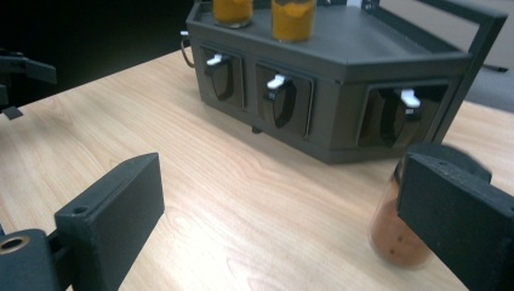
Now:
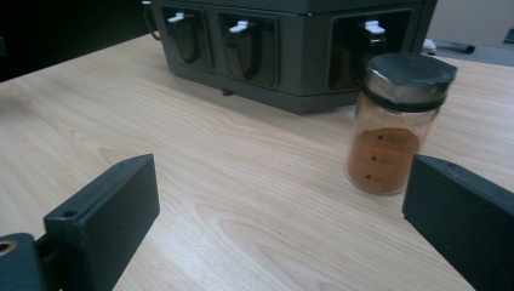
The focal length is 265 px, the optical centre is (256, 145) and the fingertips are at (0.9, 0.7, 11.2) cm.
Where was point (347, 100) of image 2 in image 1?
[375, 154]
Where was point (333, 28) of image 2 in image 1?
[369, 96]
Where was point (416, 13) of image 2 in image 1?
[452, 87]
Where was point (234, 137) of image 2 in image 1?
[262, 184]
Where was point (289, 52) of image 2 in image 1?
[322, 111]
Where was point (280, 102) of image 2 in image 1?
[309, 149]
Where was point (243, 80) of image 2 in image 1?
[274, 127]
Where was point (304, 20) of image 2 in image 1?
[341, 87]
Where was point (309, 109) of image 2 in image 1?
[337, 161]
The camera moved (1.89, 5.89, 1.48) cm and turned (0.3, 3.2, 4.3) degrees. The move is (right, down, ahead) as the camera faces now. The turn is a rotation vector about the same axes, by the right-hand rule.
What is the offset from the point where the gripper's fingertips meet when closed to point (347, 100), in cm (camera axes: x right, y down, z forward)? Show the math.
Match in image 1: (375, 154)
Lens distortion: small
With the camera's turn undone = (375, 154) rotated by (-0.3, -3.2, -4.3) degrees = (358, 147)
Shift in y = 147 − 100 = 47 px
Pixels from centre = 147 − 145 = 2 px
Depth = (focal length × move down − pixels from centre × move ahead) / shift = (265 × 5.89 − 2 × 1.48) / 47 = (1560.85 − 2.96) / 47 = 1557.89 / 47 = 33.1 cm
Right of the camera = (x − centre x) × depth / focal length = (347 − 256) × 33.1 / 265 = 11.4 cm
Down from the camera = (y − centre y) × depth / focal length = (100 − 145) × 33.1 / 265 = -5.6 cm
From the fingertips = (right, down, depth) − fingertips = (11.4, -5.6, 33.1) − (0.9, 0.7, 11.2) = (10.5, -6.3, 21.9) cm
Between the fingers? no
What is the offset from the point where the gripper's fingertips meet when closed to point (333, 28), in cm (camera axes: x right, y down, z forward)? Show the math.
Match in image 1: (369, 96)
Lens distortion: small
With the camera's turn undone = (369, 96) rotated by (-0.3, -3.2, -4.3) degrees = (348, 91)
Shift in y = 91 − 28 = 63 px
Pixels from centre = 91 − 145 = -54 px
Depth = (focal length × move down − pixels from centre × move ahead) / shift = (265 × 5.89 − (-54) × 1.48) / 63 = (1560.85 − (-79.92)) / 63 = 1640.77 / 63 = 26.0 cm
Right of the camera = (x − centre x) × depth / focal length = (333 − 256) × 26.0 / 265 = 7.6 cm
Down from the camera = (y − centre y) × depth / focal length = (28 − 145) × 26.0 / 265 = -11.5 cm
From the fingertips = (right, down, depth) − fingertips = (7.6, -11.5, 26.0) − (0.9, 0.7, 11.2) = (6.7, -12.2, 14.8) cm
Between the fingers? no
